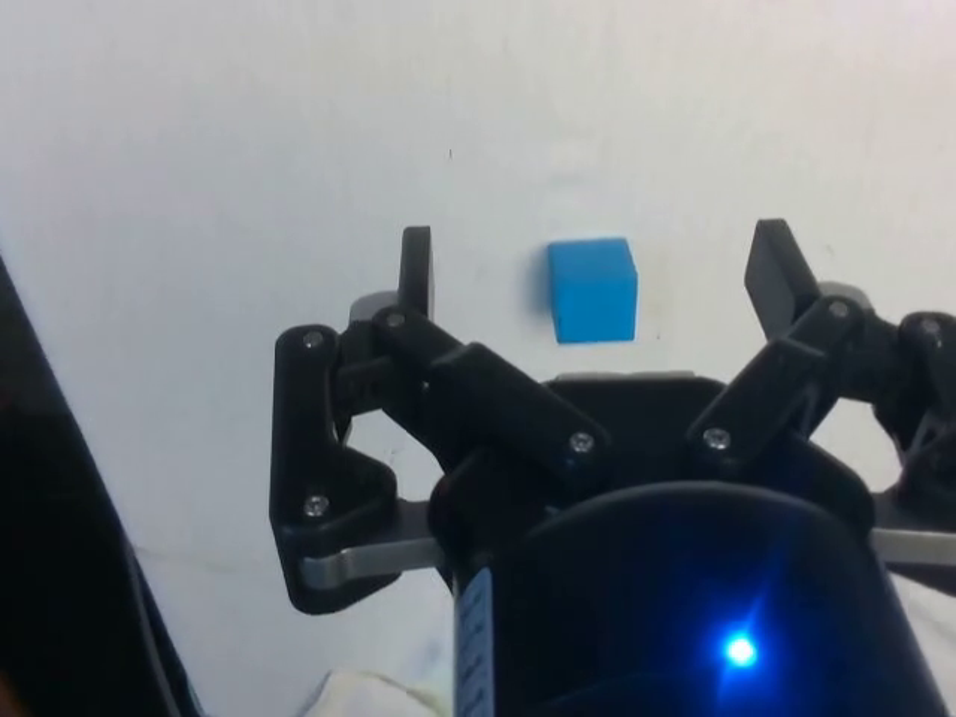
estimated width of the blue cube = 5.3 cm.
